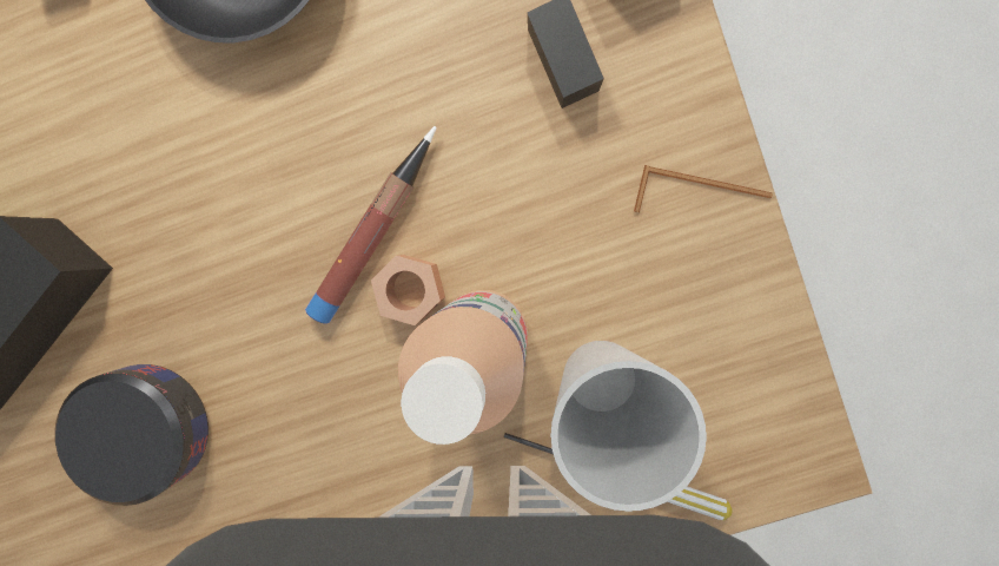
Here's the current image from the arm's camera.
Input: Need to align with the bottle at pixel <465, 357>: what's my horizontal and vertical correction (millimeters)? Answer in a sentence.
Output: Jog 14 mm left and 24 mm up.
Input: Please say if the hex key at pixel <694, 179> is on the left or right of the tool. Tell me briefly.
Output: Right, as far as I can tell.
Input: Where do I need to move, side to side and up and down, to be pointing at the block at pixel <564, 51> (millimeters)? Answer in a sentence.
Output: Move 33 mm right and 180 mm up.
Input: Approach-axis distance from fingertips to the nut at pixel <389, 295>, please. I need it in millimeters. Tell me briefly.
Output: Close to 189 mm.
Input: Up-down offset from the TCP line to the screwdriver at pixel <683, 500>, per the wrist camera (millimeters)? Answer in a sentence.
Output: The screwdriver at pixel <683, 500> is 88 mm down.
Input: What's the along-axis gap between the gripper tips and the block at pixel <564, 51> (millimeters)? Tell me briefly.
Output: Something like 169 mm.
